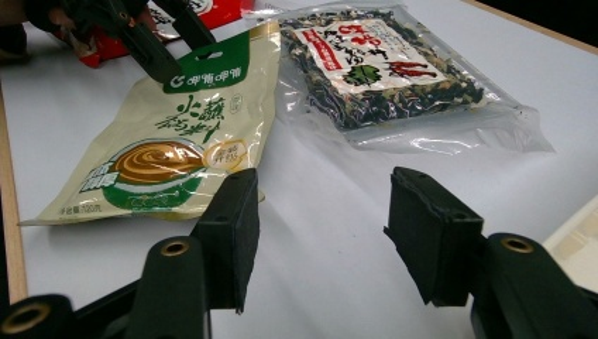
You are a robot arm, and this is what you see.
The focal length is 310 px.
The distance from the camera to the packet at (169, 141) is 18.8 cm.
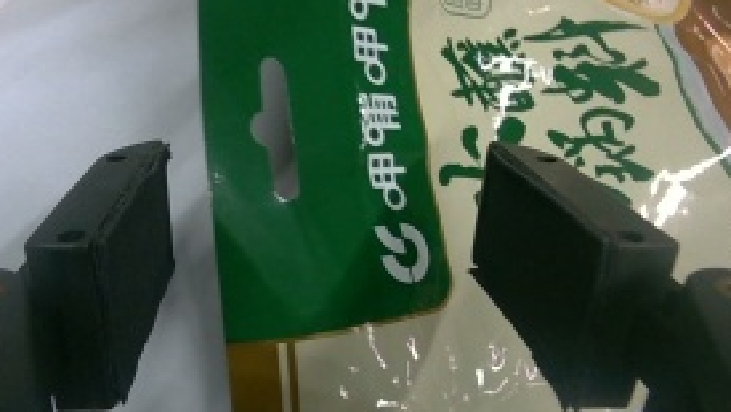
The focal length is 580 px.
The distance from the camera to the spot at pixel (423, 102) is 12.2 cm.
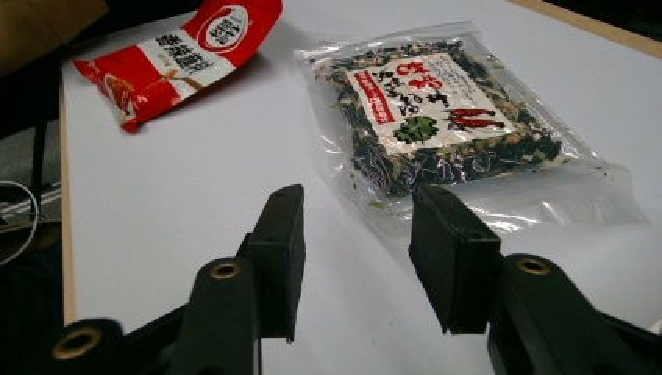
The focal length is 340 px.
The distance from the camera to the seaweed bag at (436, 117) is 25.7 cm.
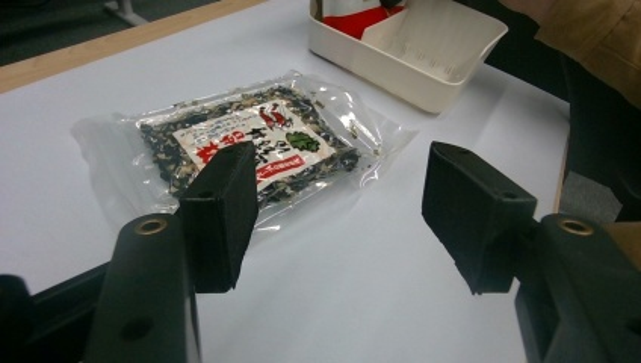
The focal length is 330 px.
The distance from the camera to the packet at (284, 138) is 32.0 cm.
